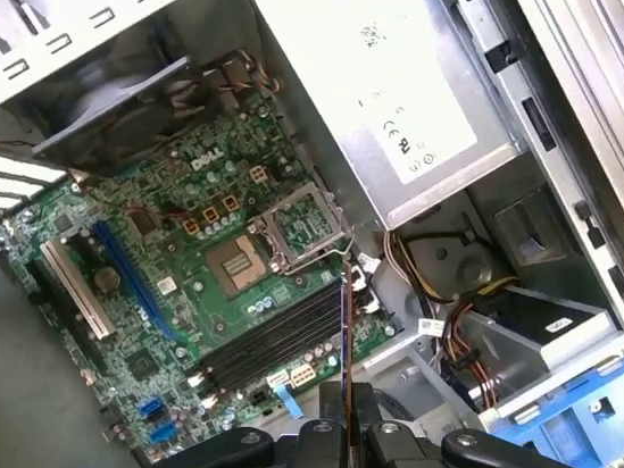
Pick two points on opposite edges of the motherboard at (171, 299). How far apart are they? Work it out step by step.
Real size ~ 25.1 cm
Opposite edges: (71, 357), (335, 206)
Size in pixels = sqrt((335 - 71)**2 + (357 - 206)**2) = 304 px
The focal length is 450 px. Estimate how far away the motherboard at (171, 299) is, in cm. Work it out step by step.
Depth = focal length * real size / size in pixels = 450 * 25.1 / 304 = 37.2 cm
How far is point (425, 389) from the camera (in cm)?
39.3
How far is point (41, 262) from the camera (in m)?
0.36
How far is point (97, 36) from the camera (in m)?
0.20
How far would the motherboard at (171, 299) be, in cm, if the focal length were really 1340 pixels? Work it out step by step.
Depth = focal length * real size / size in pixels = 1340 * 25.1 / 304 = 110.6 cm
